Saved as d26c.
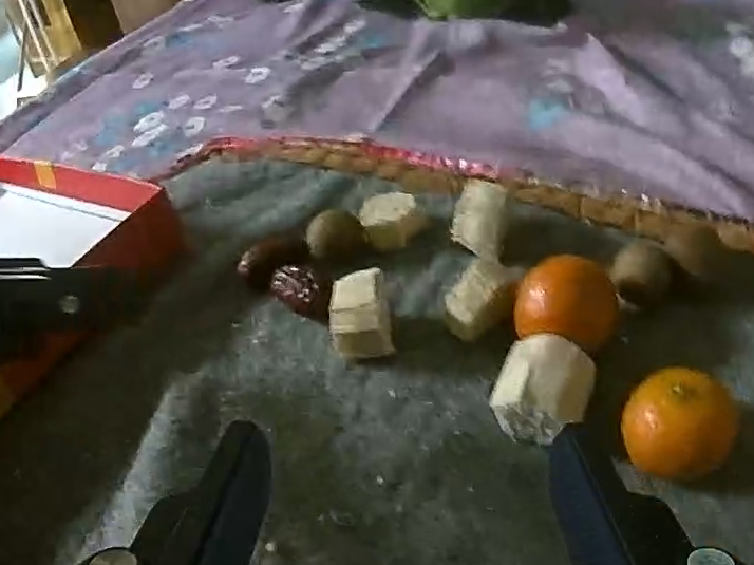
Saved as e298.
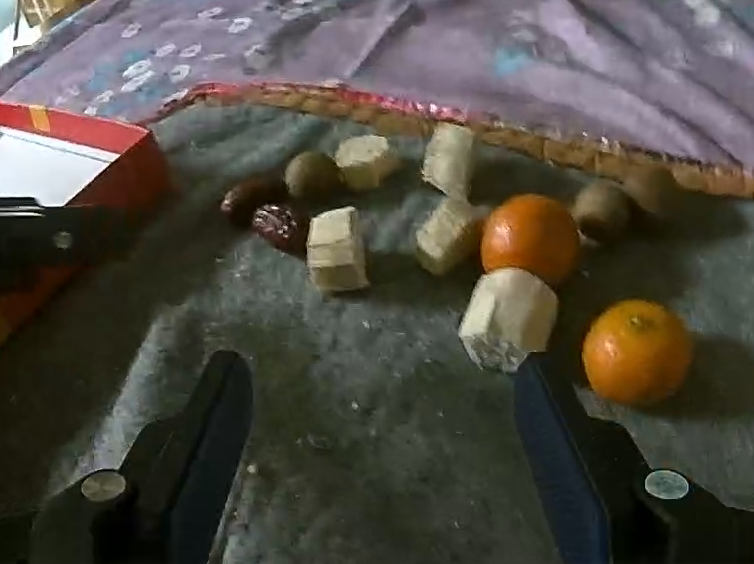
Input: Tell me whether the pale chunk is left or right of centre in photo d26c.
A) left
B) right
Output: B)
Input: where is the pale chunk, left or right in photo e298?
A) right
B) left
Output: A)
